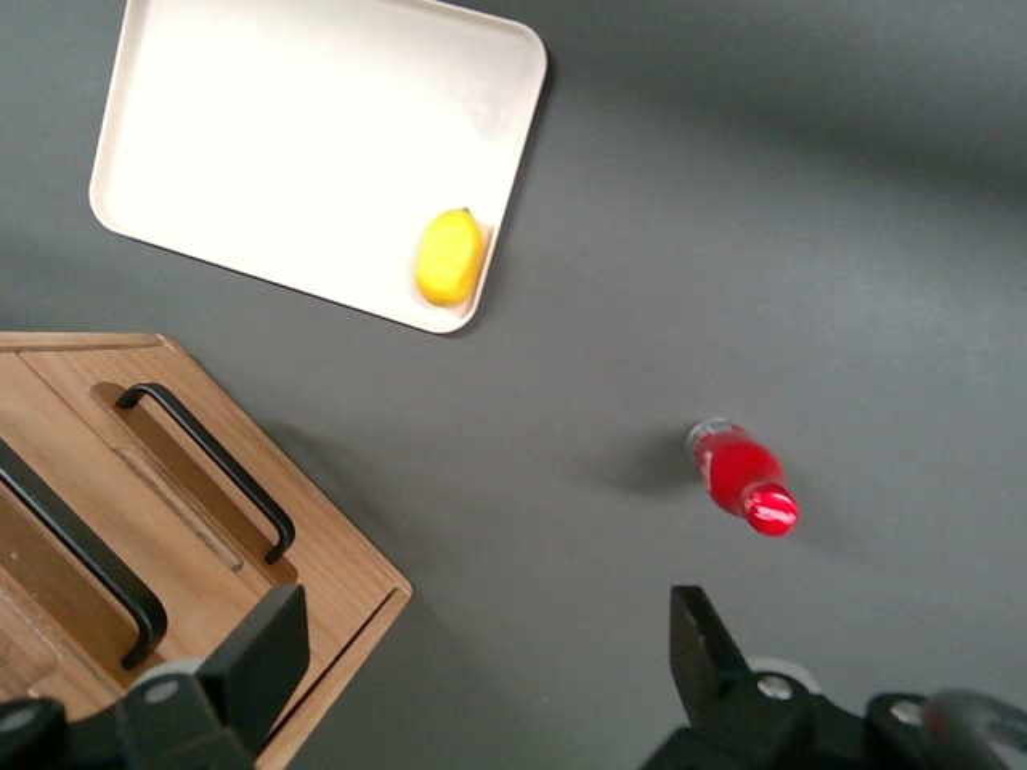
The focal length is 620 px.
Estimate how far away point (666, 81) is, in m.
0.513
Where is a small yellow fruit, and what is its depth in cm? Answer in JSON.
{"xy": [451, 255], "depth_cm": 50.2}
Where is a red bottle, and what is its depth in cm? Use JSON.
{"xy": [743, 477], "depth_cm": 39.3}
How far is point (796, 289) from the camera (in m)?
0.519
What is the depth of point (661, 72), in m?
0.513
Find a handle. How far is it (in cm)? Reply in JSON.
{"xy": [177, 409], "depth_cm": 45.7}
